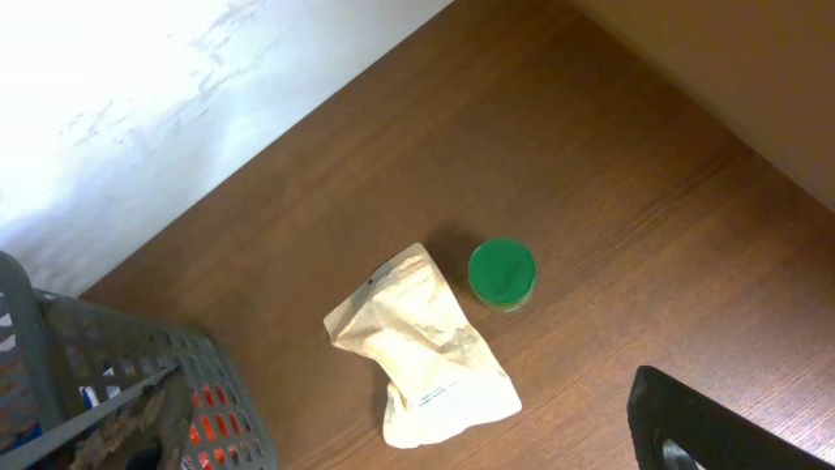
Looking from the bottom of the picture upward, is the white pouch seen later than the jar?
no
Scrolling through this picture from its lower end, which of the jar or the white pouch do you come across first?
the white pouch
